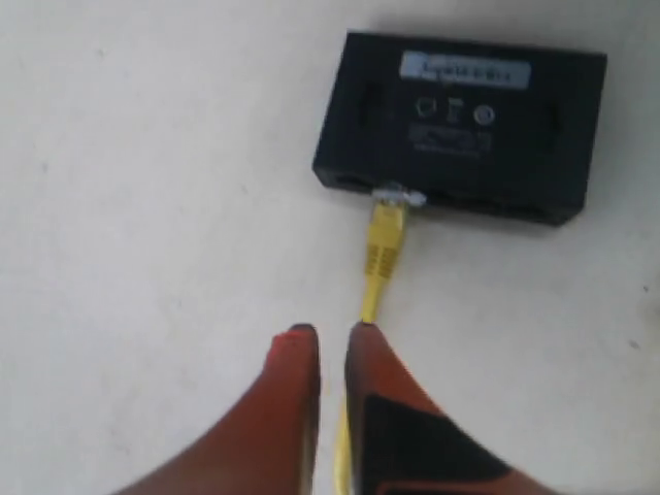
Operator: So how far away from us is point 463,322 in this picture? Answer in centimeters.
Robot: approx. 16.3 centimeters
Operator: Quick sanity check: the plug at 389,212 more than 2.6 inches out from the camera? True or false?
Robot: true
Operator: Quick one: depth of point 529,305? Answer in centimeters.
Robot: approx. 16.1 centimeters
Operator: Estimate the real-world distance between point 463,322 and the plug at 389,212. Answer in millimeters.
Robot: approx. 42 millimeters
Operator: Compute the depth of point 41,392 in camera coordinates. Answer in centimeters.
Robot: approx. 18.1 centimeters
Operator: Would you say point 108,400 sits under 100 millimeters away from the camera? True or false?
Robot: false
